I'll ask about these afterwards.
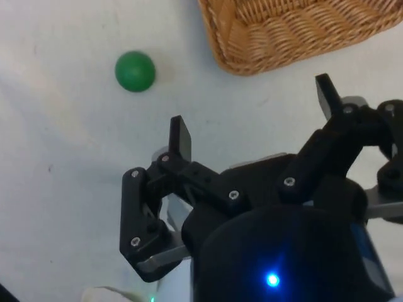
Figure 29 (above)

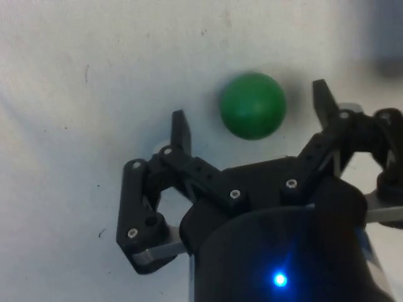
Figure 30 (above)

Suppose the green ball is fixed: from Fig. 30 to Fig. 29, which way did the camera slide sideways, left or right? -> right
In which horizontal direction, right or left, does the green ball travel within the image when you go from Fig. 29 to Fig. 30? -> right
